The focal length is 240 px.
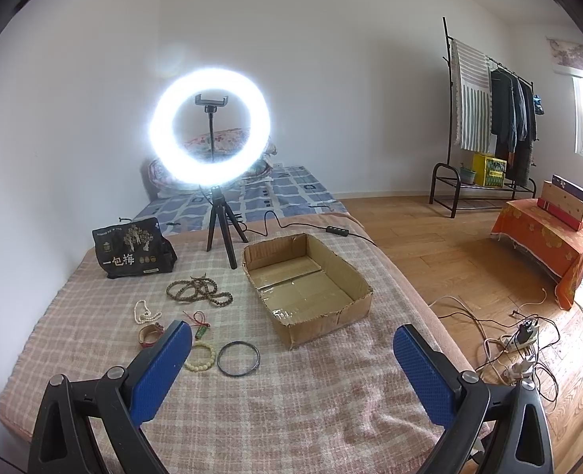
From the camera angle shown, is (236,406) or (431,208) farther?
(431,208)

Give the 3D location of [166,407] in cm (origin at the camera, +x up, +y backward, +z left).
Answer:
(-24.5, -25.5, 18.3)

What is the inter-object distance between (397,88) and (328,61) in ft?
2.02

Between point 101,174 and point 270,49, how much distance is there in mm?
1400

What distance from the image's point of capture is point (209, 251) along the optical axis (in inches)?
25.98

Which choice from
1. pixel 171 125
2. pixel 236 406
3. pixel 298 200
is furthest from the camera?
pixel 298 200

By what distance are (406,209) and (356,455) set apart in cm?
182.6

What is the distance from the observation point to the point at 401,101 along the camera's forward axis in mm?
1658

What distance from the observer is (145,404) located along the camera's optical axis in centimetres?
5.6

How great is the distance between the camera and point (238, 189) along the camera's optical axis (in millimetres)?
1281

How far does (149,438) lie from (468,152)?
255.9 centimetres

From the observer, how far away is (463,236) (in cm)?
131.5

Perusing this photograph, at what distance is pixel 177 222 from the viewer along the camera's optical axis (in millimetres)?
906

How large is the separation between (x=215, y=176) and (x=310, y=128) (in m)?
1.41

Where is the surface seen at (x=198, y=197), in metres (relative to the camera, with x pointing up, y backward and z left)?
(0.220, -1.239, 0.503)

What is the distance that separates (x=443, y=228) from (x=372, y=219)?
0.51m

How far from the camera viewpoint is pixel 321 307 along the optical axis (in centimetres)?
42.9

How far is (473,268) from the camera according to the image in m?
1.01

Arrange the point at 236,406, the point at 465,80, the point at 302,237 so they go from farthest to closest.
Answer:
the point at 465,80, the point at 302,237, the point at 236,406

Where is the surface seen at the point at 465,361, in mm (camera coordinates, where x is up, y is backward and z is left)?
(-203, -292, -295)

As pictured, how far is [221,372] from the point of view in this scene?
1.048 ft

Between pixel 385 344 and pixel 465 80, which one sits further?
pixel 465 80

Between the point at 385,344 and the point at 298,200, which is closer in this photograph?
the point at 385,344
